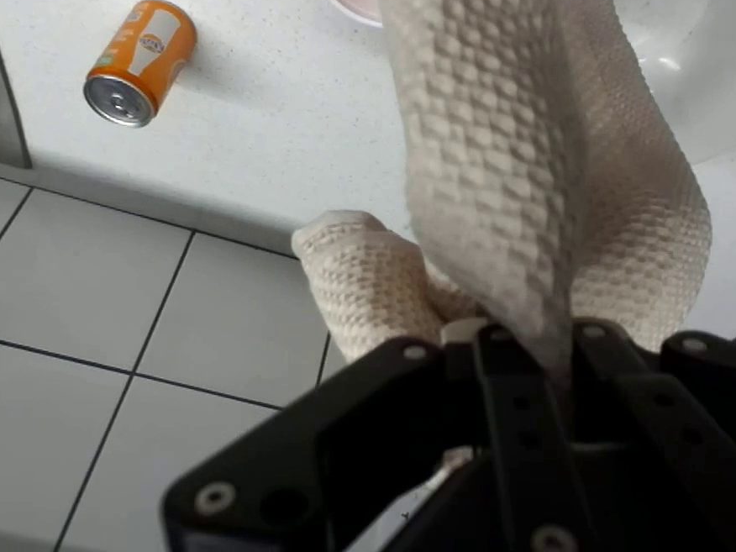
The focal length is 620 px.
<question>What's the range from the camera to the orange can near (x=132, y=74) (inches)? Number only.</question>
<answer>18.9</answer>
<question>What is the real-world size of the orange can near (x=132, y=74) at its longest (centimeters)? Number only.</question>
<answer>11.5</answer>
